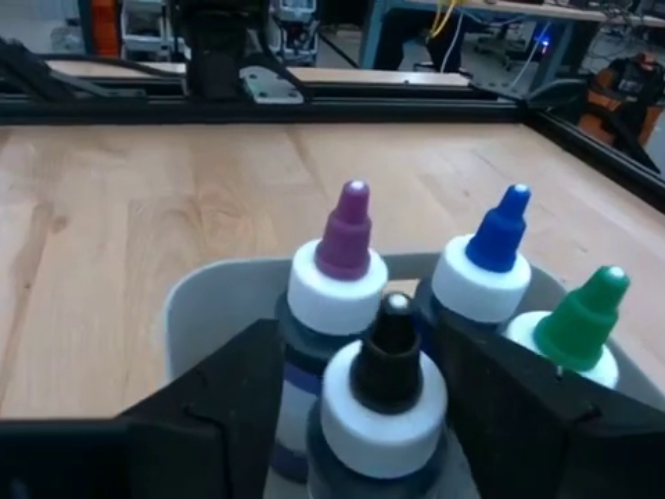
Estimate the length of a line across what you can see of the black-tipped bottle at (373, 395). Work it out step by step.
True size: about 2.6 cm
Opposite edges: (322, 395), (445, 395)
Apparent size = 445 - 322 = 123 px
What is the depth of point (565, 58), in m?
2.915
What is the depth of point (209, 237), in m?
0.290
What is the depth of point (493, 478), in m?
0.080
